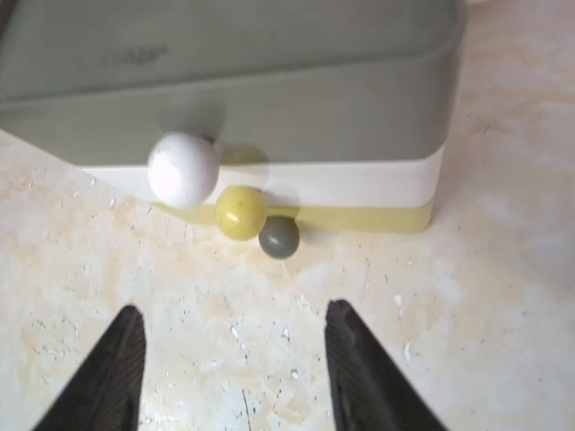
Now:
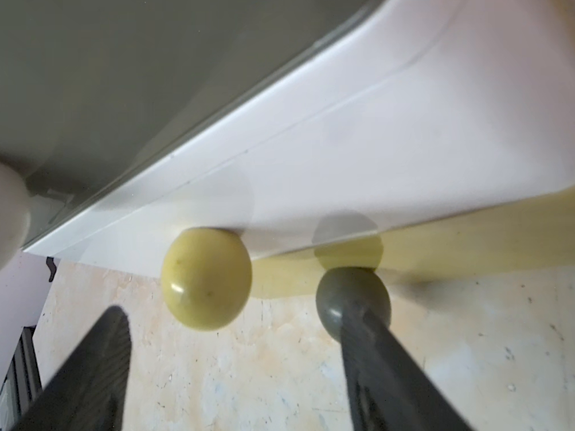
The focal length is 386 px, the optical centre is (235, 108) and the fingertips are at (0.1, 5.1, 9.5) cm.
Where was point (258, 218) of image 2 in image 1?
[268, 186]
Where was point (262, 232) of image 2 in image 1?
[266, 194]
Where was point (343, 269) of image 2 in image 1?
[279, 217]
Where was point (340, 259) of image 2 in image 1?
[278, 211]
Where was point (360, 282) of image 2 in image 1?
[289, 226]
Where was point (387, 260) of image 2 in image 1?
[301, 215]
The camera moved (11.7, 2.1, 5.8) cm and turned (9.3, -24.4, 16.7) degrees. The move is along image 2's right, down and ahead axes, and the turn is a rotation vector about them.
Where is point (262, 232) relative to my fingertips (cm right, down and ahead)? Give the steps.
In image 1: (266, 194)
Lens distortion: small
Corrected for the turn = (266, 194) rotated by (-9.3, 24.4, -16.7) degrees = (495, 240)
Shift in x = 495 - 262 = 233 px
Pixels from centre = 495 - 235 = 260 px
Depth = (focal length · move right - pixels from centre · move ahead) / shift = (386 · 11.7 - 260 · 5.8) / 233 = (4516.2 - 1508) / 233 = 3008.2 / 233 = 12.9 cm
Right of the camera ≈ 0.9 cm
Down from the camera ≈ 3.9 cm
From the fingertips = (right, down, depth) - fingertips = (0.9, 3.9, 12.9) - (0.1, 5.1, 9.5) = (0.8, -1.2, 3.4) cm
Would the fingertips close on that exact spot? no
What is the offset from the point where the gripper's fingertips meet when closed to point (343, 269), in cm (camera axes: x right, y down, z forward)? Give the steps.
In image 1: (279, 217)
Lens distortion: small
Corrected for the turn = (279, 217) rotated by (-9.3, 24.4, -16.7) degrees = (525, 266)
Shift in x = 525 - 343 = 182 px
Pixels from centre = 525 - 235 = 290 px
Depth = (focal length · move right - pixels from centre · move ahead) / shift = (386 · 11.7 - 290 · 5.8) / 182 = (4516.2 - 1682) / 182 = 2834.2 / 182 = 15.6 cm
Right of the camera ≈ 4.4 cm
Down from the camera ≈ 6.1 cm
From the fingertips = (right, down, depth) - fingertips = (4.4, 6.1, 15.6) - (0.1, 5.1, 9.5) = (4.3, 1.0, 6.1) cm
Would the fingertips close on that exact spot? no
